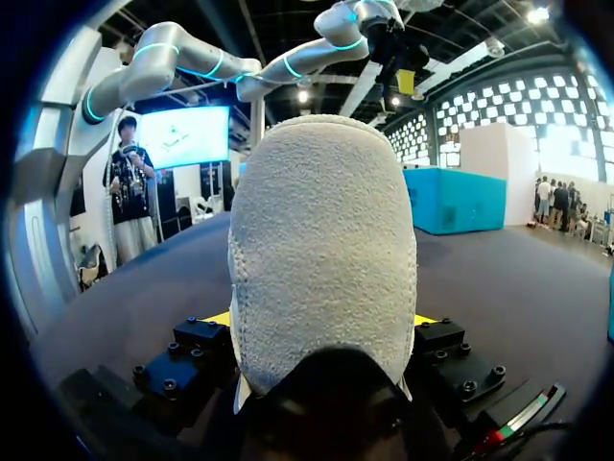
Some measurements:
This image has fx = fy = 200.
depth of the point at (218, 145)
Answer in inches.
~68.5 inches

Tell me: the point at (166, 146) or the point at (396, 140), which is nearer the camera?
the point at (166, 146)

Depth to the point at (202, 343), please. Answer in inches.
~2.6 inches

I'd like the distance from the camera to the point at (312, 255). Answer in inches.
~2.2 inches

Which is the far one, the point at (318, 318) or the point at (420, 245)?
the point at (420, 245)

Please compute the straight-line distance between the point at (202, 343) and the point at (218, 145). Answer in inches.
~85.9 inches

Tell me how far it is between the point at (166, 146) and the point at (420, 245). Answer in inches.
~87.0 inches

